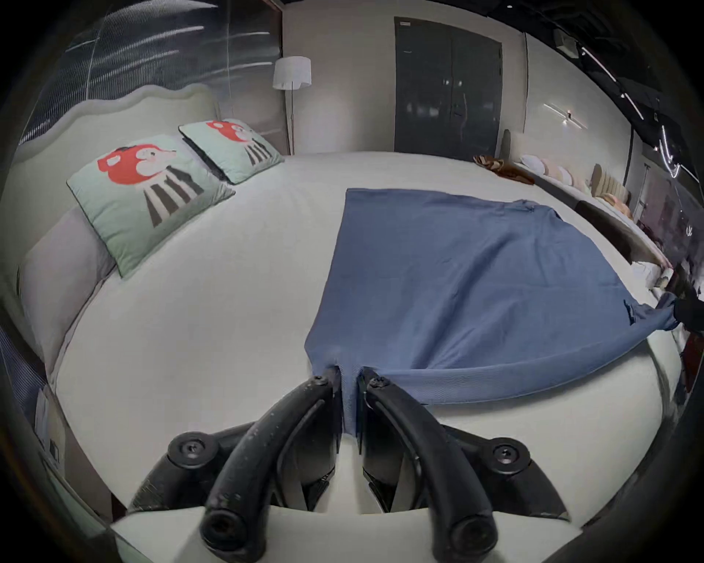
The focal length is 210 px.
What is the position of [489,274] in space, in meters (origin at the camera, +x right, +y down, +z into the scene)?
(0.169, -0.008, 0.222)

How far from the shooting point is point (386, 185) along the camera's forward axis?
1.676 ft

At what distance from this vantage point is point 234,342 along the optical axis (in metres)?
0.176

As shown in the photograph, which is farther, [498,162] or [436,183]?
[498,162]

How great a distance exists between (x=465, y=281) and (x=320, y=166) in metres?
0.741

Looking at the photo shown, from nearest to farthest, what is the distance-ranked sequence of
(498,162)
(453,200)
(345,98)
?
(453,200) → (498,162) → (345,98)

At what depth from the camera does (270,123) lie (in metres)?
1.725

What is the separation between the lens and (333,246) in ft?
0.942

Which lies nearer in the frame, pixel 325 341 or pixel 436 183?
pixel 325 341

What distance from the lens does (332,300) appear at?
212 millimetres

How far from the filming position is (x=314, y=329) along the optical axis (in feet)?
0.610

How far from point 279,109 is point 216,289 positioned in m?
2.672

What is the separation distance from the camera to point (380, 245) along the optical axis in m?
0.275

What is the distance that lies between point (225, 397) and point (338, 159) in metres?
0.995

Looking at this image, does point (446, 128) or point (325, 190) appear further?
point (446, 128)

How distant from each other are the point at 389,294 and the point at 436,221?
185 mm

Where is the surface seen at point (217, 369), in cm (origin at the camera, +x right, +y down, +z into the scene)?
(-12.3, 8.0, 15.4)

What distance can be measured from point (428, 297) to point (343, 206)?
280 mm

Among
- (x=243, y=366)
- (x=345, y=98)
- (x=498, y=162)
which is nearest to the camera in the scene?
(x=243, y=366)

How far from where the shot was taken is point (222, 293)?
226 mm

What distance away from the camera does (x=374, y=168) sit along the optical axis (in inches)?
27.00

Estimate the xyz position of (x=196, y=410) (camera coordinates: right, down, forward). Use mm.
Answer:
(-132, 110, 121)

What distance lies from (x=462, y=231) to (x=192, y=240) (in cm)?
49.6
